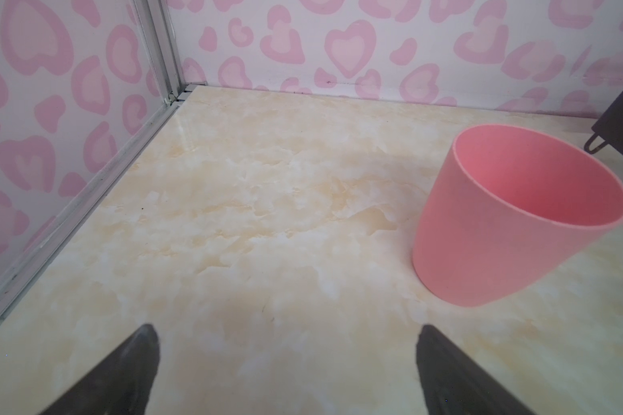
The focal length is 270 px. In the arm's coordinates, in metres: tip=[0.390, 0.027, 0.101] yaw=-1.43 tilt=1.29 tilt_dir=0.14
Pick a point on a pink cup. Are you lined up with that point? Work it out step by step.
Pink cup: at (526, 199)
Spot straight below the gripper: (279, 406)
Gap right in the picture ≈ 0.168 m
Gap up in the picture ≈ 0.093 m
Picture right, in the arm's axes = (cos(yaw), sin(yaw)) = (cos(-1.43), sin(-1.43)) = (0.140, -0.990)
Picture up, in the arm's axes = (-sin(yaw), cos(yaw)) = (0.990, 0.140)
Move = gap right · picture right + gap up · picture up = 0.168 · (0.140, -0.990) + 0.093 · (0.990, 0.140) = (0.116, -0.153) m
Goal = tip + move = (0.390, 0.027) + (0.116, -0.153) = (0.506, -0.126) m
Length of the move = √(0.116² + (-0.153)²) = 0.192 m
Lined up (within 0.02 m)? 0.192 ≥ 0.02, so no
